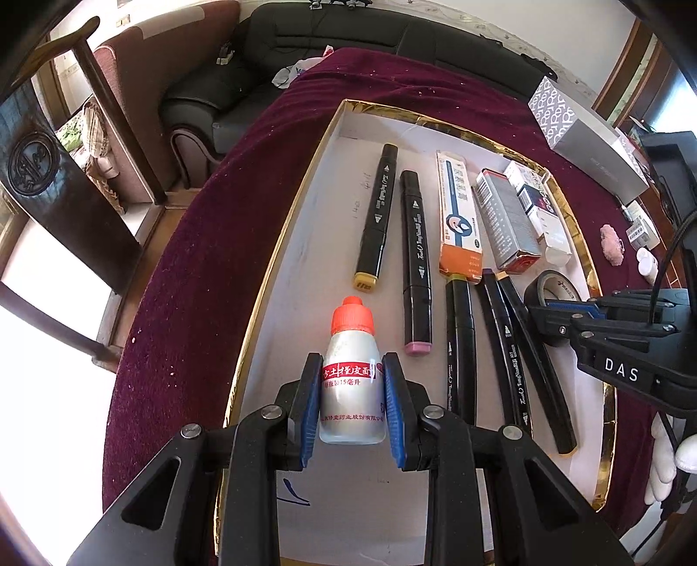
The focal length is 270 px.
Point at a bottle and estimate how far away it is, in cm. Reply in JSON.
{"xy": [352, 402], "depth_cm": 9.7}
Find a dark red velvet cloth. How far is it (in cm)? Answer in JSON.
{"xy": [177, 362], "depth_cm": 11.6}
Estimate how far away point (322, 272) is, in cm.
15.2
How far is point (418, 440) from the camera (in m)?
0.070
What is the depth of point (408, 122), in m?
0.201
